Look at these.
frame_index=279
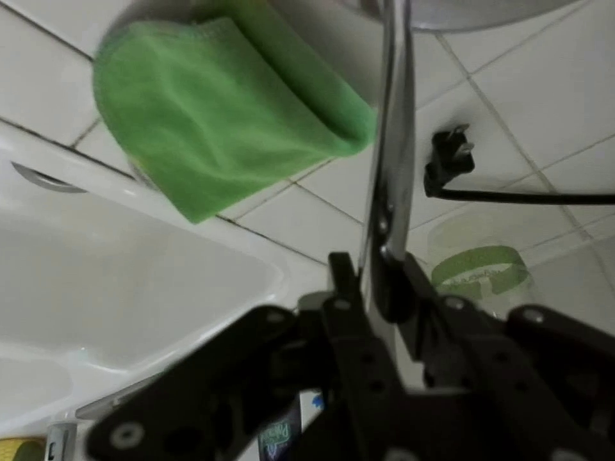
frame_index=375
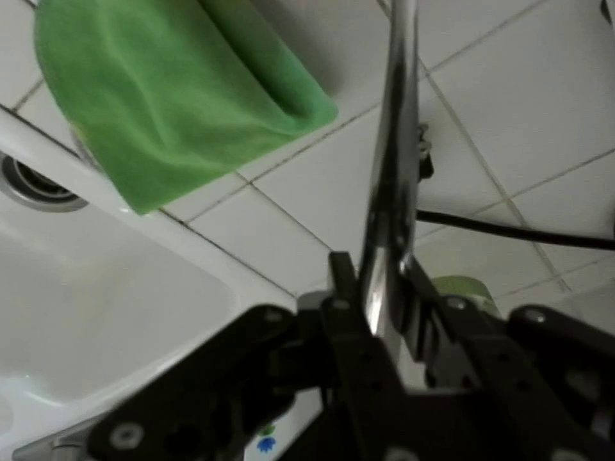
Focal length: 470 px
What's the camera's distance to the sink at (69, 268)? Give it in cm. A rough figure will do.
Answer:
Around 62 cm
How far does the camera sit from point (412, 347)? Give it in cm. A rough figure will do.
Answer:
Around 15 cm
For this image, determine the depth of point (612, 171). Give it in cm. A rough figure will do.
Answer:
Around 28 cm
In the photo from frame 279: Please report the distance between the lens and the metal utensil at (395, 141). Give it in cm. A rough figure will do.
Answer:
Around 15 cm
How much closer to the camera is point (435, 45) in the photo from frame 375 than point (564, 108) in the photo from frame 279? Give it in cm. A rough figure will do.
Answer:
5 cm
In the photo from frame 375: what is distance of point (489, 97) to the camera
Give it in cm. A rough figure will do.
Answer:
Around 24 cm
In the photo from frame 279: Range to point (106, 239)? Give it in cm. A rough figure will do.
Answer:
Around 64 cm
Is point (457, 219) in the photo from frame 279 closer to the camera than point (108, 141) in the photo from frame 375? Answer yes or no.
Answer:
No
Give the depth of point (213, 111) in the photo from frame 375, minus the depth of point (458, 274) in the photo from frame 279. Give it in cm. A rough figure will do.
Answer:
-12 cm
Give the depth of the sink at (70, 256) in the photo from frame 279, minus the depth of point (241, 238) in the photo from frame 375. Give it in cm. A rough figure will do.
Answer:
31 cm
